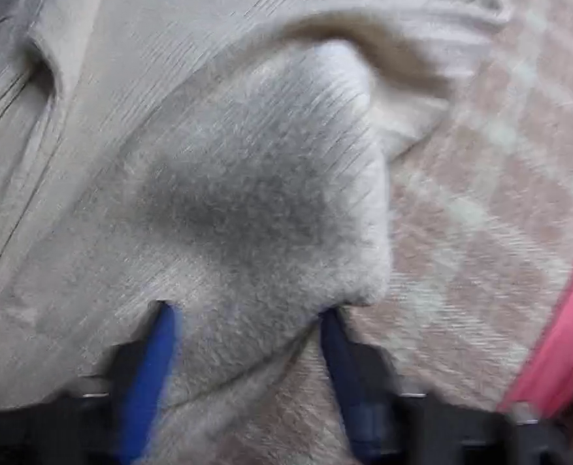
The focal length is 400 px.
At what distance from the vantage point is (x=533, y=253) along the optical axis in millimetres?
166

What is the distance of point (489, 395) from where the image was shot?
15.5 cm

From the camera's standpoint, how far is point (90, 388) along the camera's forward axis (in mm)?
79

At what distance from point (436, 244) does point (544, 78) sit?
0.123 metres

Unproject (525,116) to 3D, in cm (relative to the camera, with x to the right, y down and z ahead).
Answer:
(13.0, -5.9, 18.2)

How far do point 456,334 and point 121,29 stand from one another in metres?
0.248

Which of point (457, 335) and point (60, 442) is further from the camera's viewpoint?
point (457, 335)

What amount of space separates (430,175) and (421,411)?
130mm

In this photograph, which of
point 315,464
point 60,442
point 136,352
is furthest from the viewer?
point 315,464

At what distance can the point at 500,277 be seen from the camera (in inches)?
6.57

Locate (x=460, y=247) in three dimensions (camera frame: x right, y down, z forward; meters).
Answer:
(0.080, 0.007, 0.173)

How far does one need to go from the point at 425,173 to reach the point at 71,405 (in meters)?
0.170

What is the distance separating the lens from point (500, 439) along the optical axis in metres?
0.069

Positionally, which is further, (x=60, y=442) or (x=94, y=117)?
(x=94, y=117)

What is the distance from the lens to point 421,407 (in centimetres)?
7.8

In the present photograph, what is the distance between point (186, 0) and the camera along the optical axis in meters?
0.207

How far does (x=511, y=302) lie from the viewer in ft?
0.536

